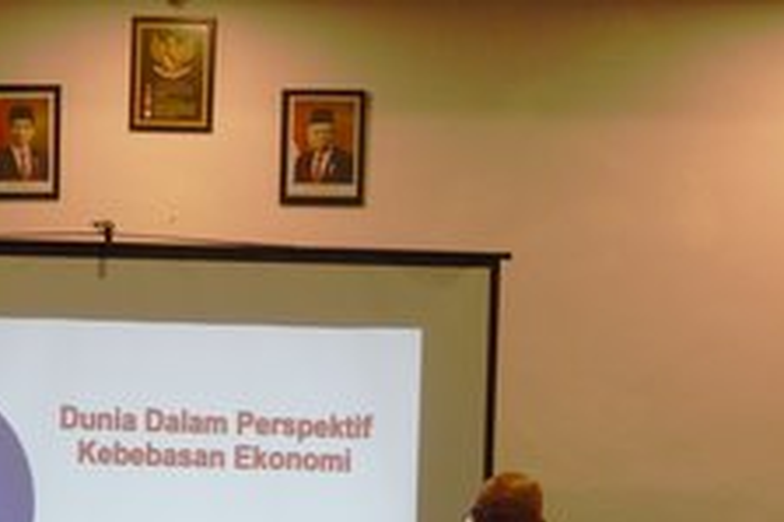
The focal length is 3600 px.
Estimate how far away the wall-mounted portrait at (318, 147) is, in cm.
1093.0
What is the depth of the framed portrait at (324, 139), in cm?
1093.0
